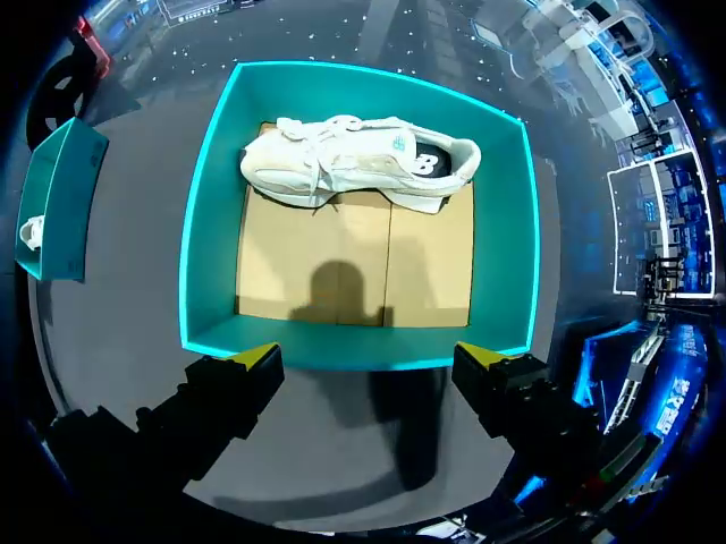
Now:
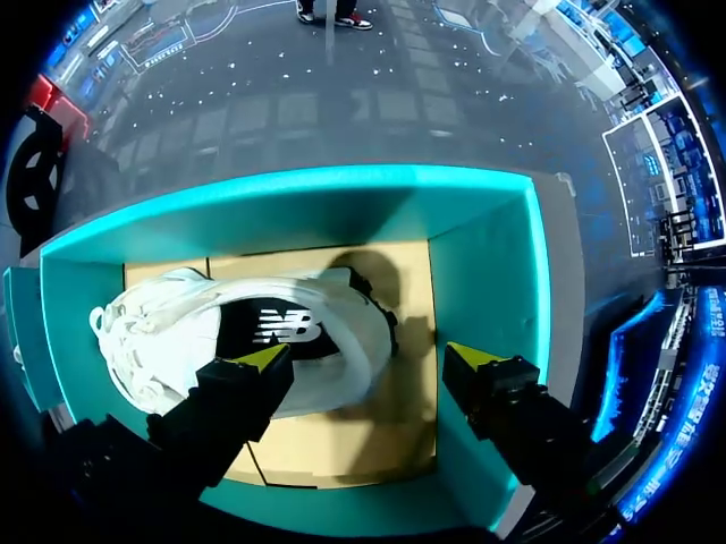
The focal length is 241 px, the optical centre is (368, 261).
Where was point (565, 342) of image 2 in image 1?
[547, 261]
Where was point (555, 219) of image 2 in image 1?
[541, 181]
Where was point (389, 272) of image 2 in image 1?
hidden
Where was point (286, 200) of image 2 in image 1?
[455, 101]
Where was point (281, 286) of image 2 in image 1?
[434, 133]
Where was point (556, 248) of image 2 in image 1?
[540, 197]
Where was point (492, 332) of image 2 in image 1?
[510, 182]
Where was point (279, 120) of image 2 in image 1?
hidden
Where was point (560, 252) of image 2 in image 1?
[543, 200]
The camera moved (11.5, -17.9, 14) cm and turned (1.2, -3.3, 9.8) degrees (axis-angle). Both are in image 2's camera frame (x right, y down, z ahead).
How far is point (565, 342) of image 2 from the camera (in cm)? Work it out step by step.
In image 1: (547, 261)
Lens distortion: too large to triangulate
Depth by eye ≈ 24.9 cm
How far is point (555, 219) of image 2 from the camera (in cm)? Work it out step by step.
In image 1: (541, 181)
Lens distortion: too large to triangulate
Depth by eye ≈ 25.9 cm
